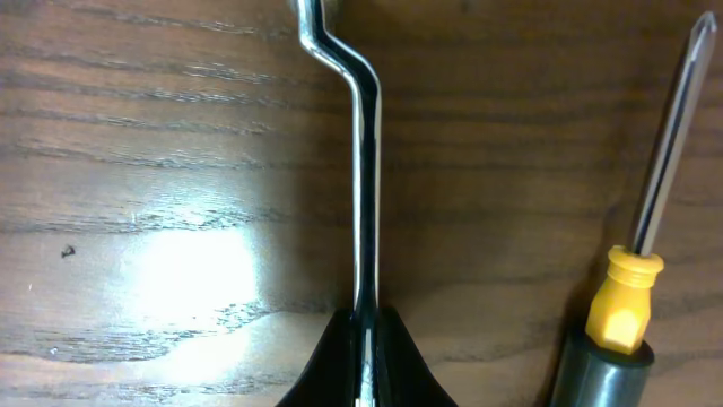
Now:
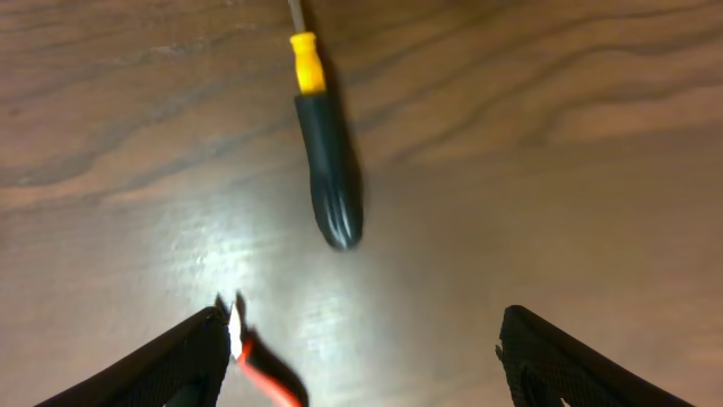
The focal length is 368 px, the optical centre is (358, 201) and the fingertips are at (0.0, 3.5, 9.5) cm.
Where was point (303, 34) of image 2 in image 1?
[650, 260]
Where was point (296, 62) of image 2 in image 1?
[618, 296]
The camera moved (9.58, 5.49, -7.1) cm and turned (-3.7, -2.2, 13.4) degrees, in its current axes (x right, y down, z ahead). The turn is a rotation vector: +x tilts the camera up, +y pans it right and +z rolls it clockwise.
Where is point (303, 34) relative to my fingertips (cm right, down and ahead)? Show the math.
In image 1: (650, 260)
Lens distortion: small
Without the rotation = (650, 260) rotated by (3.7, 2.2, -13.4) degrees = (676, 165)
Shift in x = 676 - 303 = 373 px
Pixels from centre = 676 - 358 = 318 px
Depth = (focal length * move right - pixels from centre * move ahead) / shift = (368 * 9.58 - 318 * (-7.1)) / 373 = (3525.44 - (-2257.8)) / 373 = 5783.24 / 373 = 15.5 cm
Right of the camera = (x - centre x) * depth / focal length = (303 - 358) * 15.5 / 368 = -2.3 cm
Down from the camera = (y - centre y) * depth / focal length = (34 - 201) * 15.5 / 368 = -7.0 cm
From the fingertips = (right, down, depth) - fingertips = (-2.3, -7.0, 15.5) - (0.0, 3.5, 9.5) = (-2.3, -10.5, 6.0) cm
Would the fingertips close on that exact spot? no
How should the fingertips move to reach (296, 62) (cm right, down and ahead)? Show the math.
In image 1: (618, 296)
Lens distortion: small
Without the rotation = (618, 296) rotated by (3.7, 2.2, -13.4) degrees = (650, 208)
Shift in x = 650 - 296 = 354 px
Pixels from centre = 650 - 358 = 292 px
Depth = (focal length * move right - pixels from centre * move ahead) / shift = (368 * 9.58 - 292 * (-7.1)) / 354 = (3525.44 - (-2073.2)) / 354 = 5598.64 / 354 = 15.8 cm
Right of the camera = (x - centre x) * depth / focal length = (296 - 358) * 15.8 / 368 = -2.7 cm
Down from the camera = (y - centre y) * depth / focal length = (62 - 201) * 15.8 / 368 = -6.0 cm
From the fingertips = (right, down, depth) - fingertips = (-2.7, -6.0, 15.8) - (0.0, 3.5, 9.5) = (-2.7, -9.5, 6.3) cm
Would the fingertips close on that exact spot? no
